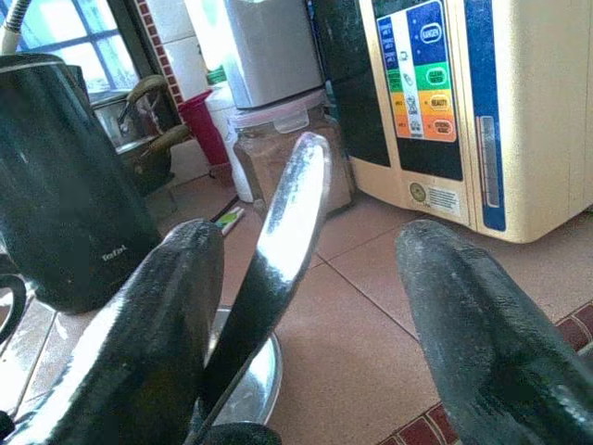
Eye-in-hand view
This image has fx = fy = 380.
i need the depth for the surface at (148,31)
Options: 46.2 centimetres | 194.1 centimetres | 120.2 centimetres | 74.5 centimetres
74.5 centimetres

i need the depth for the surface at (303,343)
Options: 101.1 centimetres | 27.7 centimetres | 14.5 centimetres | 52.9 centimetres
27.7 centimetres

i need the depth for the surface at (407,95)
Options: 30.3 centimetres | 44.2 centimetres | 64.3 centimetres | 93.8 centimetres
30.3 centimetres

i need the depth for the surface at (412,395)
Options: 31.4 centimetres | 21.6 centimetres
21.6 centimetres

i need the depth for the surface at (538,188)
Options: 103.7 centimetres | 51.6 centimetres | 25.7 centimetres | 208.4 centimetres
25.7 centimetres

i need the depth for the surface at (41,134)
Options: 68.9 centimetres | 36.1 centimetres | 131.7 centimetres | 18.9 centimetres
36.1 centimetres

